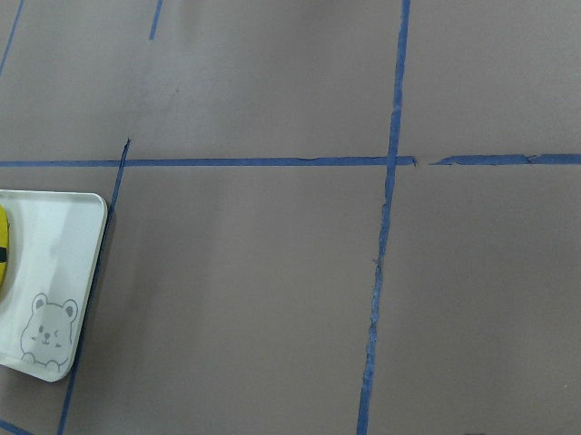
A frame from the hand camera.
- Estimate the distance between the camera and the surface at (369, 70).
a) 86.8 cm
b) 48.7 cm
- b) 48.7 cm
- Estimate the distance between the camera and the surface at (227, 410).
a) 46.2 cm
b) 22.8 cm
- a) 46.2 cm
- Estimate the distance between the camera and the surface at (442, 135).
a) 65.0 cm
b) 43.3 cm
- b) 43.3 cm
